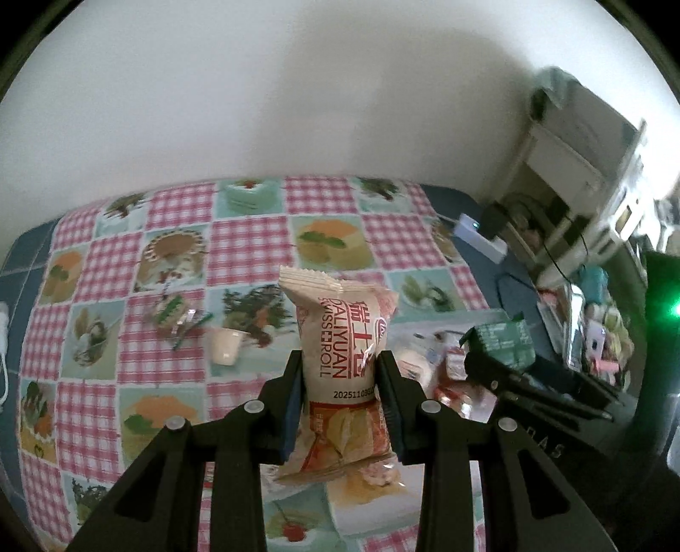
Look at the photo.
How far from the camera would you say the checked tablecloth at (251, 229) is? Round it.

0.38m

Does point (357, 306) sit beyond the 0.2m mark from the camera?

no

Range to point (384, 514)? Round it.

0.19m

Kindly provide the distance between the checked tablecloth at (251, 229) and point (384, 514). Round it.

0.41m

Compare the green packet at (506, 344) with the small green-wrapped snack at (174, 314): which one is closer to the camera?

the green packet

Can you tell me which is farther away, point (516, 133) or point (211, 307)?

point (516, 133)

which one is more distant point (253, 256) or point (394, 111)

point (394, 111)

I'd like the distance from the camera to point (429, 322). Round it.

0.32m

